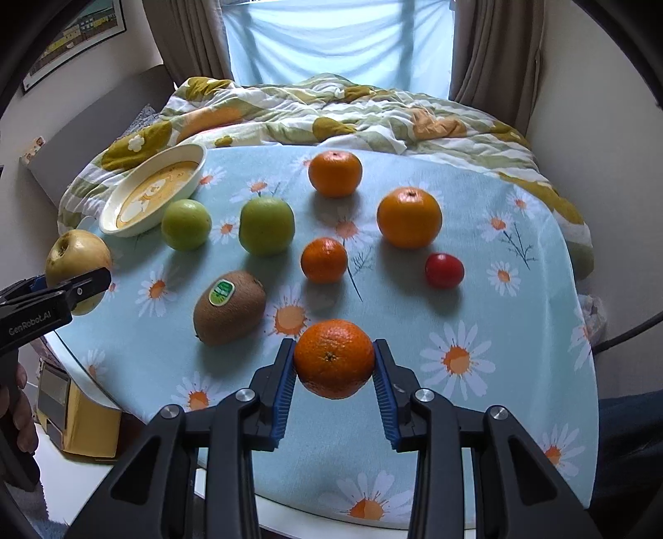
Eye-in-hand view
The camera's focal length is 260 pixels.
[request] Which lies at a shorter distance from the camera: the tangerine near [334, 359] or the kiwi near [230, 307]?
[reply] the tangerine
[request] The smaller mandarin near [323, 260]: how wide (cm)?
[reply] 3.7 centimeters
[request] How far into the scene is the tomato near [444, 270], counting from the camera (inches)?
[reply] 7.4 inches
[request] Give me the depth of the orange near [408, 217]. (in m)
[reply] 0.193 meters
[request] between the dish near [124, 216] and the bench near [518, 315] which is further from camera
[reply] the dish
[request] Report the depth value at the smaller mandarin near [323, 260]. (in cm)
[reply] 19.1 centimeters
